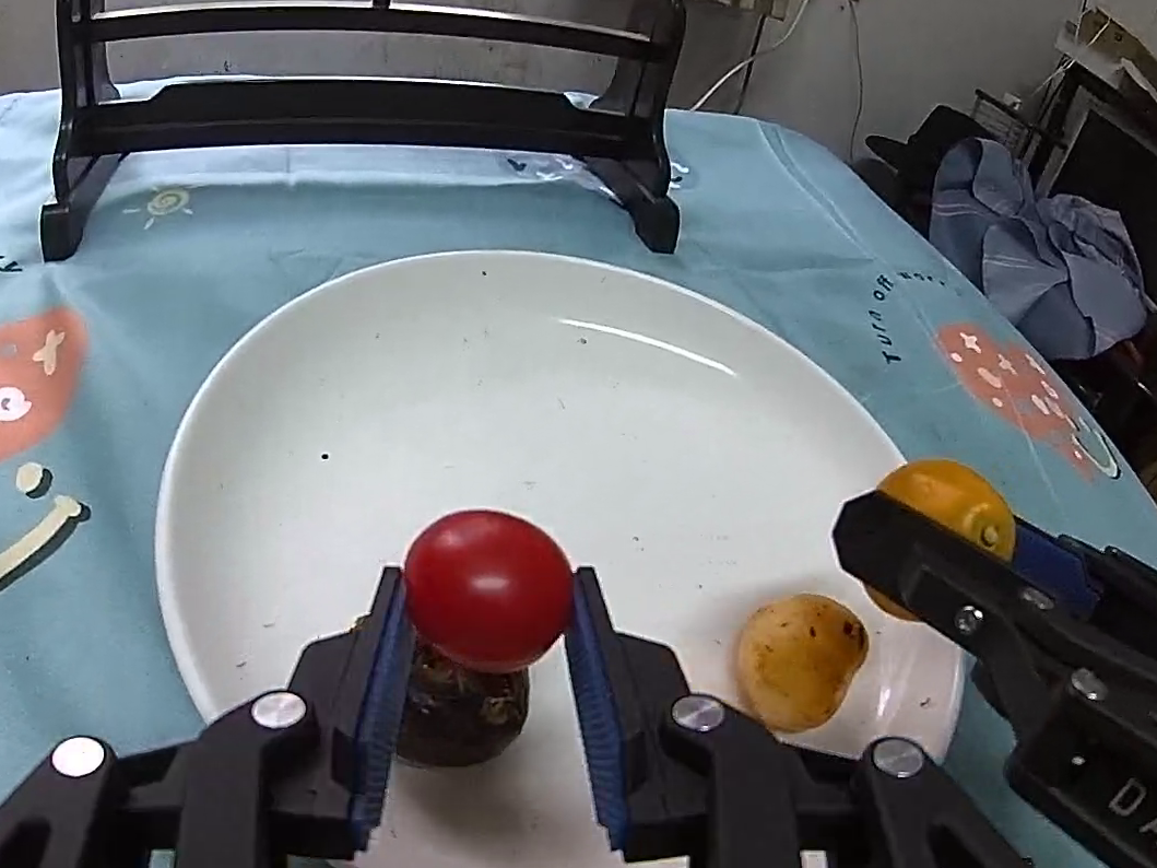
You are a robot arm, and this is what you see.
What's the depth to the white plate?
24.9 centimetres.
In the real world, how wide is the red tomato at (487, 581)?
2.8 centimetres.
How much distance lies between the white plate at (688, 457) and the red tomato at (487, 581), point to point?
16.2 centimetres.
